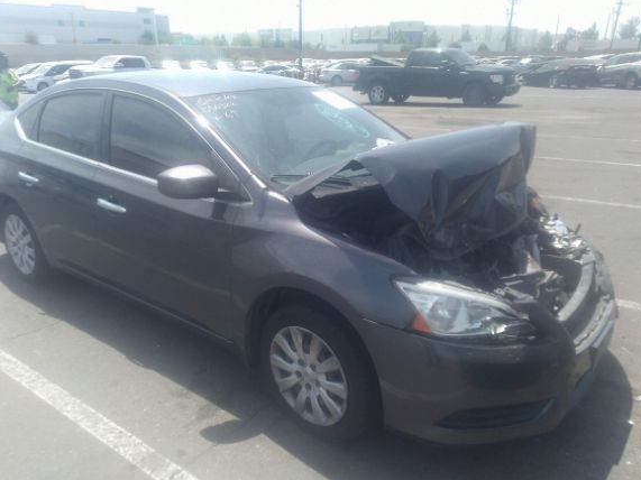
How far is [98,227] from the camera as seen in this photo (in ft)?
12.8

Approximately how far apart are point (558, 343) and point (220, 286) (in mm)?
1707

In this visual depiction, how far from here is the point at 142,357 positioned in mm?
3840

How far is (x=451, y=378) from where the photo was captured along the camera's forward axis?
8.11ft

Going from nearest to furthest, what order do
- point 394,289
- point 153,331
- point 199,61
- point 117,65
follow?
point 394,289
point 153,331
point 117,65
point 199,61

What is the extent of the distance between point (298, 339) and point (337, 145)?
4.70 feet

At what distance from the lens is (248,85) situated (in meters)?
3.96

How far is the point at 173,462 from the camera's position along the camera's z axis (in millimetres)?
2867

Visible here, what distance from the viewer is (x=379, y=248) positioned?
2875mm

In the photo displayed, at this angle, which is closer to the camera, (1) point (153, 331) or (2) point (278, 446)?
(2) point (278, 446)

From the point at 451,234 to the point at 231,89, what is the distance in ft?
5.84

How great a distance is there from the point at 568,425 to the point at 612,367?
74cm

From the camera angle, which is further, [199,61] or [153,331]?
[199,61]

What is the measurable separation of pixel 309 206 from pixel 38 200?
99.7 inches

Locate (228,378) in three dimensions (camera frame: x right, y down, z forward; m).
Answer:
(-0.56, 0.84, 3.59)

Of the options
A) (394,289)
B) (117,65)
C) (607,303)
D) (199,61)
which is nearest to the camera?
(394,289)

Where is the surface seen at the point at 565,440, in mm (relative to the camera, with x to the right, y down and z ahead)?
(1218, 998, 2978)

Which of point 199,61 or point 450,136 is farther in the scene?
point 199,61

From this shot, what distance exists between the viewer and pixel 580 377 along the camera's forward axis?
2728 mm

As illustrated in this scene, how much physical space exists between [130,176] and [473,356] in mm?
2346

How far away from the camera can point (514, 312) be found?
2.57 meters

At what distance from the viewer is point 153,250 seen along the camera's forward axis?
356 cm

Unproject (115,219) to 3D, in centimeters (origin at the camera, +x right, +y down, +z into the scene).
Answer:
(-130, -13, 374)
